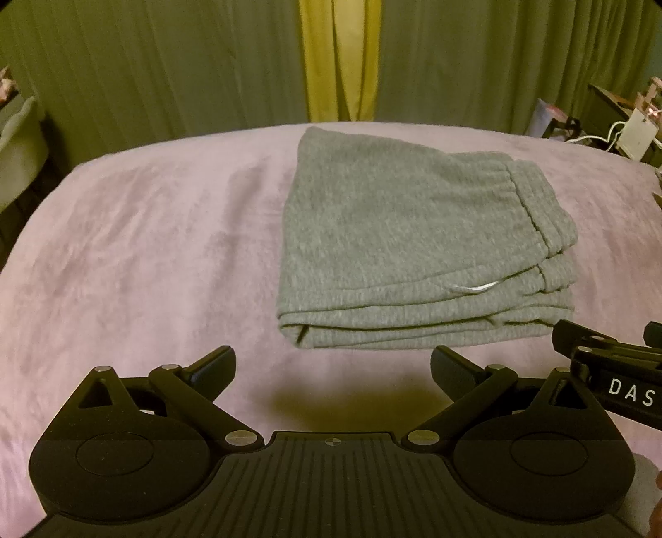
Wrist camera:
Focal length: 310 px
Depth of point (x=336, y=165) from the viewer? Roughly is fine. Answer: ~37 centimetres
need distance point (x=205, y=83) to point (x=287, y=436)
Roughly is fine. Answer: ~128 centimetres
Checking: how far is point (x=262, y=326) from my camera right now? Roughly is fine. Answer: ~32 centimetres
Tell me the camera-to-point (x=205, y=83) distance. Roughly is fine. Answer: ~95 centimetres
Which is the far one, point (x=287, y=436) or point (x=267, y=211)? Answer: point (x=267, y=211)
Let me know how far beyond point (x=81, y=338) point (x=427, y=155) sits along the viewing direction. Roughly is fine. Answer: ~10 centimetres
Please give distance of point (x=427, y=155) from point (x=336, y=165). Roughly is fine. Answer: ~12 centimetres
